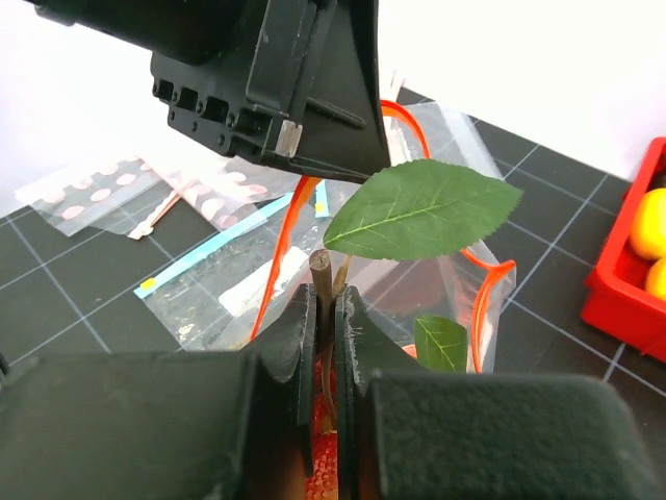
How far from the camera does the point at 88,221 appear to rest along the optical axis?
0.506 meters

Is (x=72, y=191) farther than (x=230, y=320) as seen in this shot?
Yes

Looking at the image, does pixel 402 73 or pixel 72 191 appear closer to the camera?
pixel 72 191

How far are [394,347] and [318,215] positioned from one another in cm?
42.7

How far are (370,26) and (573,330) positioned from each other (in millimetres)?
391

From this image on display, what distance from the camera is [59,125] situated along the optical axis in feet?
1.810

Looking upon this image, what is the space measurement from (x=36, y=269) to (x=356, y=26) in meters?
0.482

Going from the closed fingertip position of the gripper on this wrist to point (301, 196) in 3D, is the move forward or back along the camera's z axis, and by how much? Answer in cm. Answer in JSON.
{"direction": "forward", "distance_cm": 2.5}

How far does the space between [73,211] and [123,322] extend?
19.7cm

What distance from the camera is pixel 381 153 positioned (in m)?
0.183

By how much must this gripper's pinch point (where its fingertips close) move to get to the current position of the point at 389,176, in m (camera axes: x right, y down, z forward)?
(0.025, -0.047, 0.013)

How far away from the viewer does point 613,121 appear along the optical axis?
55.6cm

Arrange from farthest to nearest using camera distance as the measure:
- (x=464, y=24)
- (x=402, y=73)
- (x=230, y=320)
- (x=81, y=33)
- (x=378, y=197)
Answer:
(x=402, y=73) > (x=464, y=24) > (x=81, y=33) > (x=230, y=320) > (x=378, y=197)

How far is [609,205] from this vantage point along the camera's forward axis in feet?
1.752

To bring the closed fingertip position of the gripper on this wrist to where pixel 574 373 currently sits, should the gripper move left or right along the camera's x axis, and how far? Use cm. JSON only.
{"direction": "right", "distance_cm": 2.3}

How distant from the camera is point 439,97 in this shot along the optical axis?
0.715 meters

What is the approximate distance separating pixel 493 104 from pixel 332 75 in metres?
0.607

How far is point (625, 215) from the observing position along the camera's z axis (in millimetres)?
412

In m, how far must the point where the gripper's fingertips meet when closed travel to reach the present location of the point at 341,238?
0.023

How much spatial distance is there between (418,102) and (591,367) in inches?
19.54

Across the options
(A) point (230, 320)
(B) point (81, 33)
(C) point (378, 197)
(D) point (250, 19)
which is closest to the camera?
(D) point (250, 19)

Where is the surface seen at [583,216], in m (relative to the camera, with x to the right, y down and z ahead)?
(0.320, -0.043, 0.521)

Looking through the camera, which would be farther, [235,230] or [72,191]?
[72,191]

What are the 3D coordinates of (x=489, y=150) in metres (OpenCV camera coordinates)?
(0.234, -0.149, 0.613)

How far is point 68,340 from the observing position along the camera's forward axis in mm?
402

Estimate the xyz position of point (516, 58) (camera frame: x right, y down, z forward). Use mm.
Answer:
(270, -283, 599)

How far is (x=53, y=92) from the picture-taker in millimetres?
527
